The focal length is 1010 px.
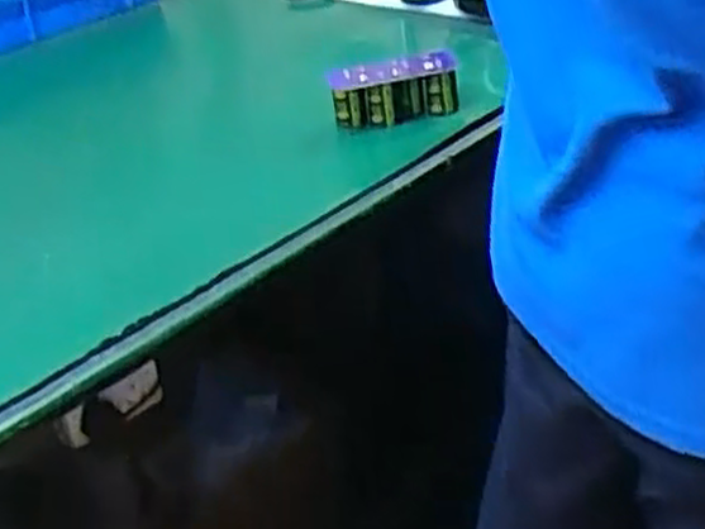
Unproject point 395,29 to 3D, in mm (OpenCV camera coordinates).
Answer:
(62, -333, 1437)

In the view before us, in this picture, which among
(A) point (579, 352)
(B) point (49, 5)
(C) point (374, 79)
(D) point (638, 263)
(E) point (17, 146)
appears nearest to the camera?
(D) point (638, 263)

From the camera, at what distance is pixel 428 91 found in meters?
1.100

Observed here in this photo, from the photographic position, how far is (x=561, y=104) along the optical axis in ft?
2.113

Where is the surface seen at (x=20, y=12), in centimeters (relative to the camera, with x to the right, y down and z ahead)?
(-44.9, -34.7, 145.3)

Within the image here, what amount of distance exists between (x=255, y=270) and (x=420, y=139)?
0.952 feet

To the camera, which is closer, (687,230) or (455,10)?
(687,230)

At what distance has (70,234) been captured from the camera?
1.267m

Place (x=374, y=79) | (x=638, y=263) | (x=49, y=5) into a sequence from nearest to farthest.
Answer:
(x=638, y=263)
(x=374, y=79)
(x=49, y=5)

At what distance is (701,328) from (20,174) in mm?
946

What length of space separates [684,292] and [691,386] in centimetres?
6.5

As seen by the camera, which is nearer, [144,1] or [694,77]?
[694,77]

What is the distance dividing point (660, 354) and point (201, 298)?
0.384 metres

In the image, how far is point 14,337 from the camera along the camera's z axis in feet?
4.093

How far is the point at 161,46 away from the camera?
1.477 metres

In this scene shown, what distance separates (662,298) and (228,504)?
1003 millimetres

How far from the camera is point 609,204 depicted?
59.8 cm

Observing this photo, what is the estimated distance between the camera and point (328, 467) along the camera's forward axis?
1.475 m

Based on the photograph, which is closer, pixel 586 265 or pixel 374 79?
pixel 586 265

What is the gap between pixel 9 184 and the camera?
1286mm

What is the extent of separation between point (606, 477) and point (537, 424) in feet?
0.263

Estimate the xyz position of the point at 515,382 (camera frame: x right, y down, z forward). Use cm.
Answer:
(14.3, 10.4, 88.2)

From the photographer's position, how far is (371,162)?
109.1 cm
